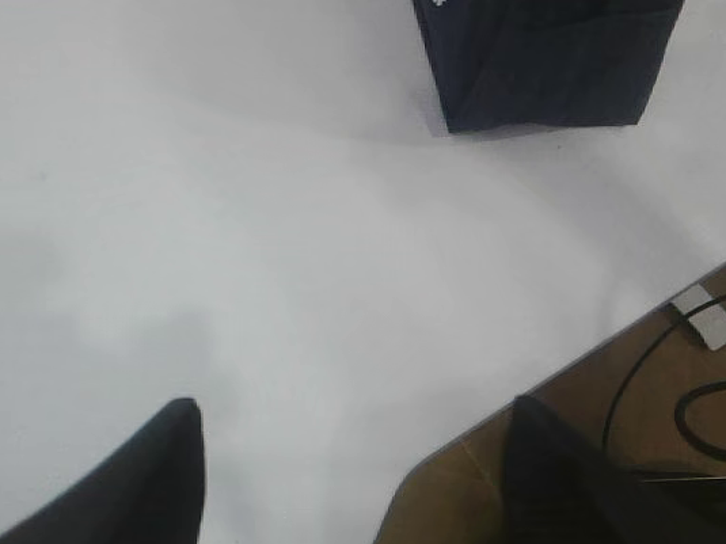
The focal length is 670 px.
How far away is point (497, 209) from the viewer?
41.4cm

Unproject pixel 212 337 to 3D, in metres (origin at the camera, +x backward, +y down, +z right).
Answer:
(-0.380, 0.037, -0.086)

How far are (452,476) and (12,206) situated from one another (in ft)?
1.025

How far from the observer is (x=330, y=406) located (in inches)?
14.30

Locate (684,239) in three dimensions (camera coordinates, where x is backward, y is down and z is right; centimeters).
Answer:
(-40.5, -1.9, 19.0)

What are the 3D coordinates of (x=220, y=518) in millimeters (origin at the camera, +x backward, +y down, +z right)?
(-340, 125, -72)

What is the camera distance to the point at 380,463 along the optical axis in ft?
1.151

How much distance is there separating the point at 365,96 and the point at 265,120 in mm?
69

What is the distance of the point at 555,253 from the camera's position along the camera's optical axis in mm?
401

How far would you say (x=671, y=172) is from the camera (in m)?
0.424

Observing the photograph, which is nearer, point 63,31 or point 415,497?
point 415,497

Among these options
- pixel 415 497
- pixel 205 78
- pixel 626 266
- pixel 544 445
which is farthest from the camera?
pixel 205 78

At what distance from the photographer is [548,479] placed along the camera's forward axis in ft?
0.318

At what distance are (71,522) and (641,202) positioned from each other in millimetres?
400

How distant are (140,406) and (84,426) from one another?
0.031 metres

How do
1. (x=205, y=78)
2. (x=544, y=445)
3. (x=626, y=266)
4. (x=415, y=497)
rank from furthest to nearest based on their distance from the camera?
1. (x=205, y=78)
2. (x=626, y=266)
3. (x=415, y=497)
4. (x=544, y=445)

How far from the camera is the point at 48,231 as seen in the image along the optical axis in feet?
1.343

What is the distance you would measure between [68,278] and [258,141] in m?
0.146

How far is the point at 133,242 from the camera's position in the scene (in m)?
0.406

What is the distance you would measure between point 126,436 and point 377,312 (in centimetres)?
15.3

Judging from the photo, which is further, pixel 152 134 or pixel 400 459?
pixel 152 134

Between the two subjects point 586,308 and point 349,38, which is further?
point 349,38

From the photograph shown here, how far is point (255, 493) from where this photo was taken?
1.130 feet
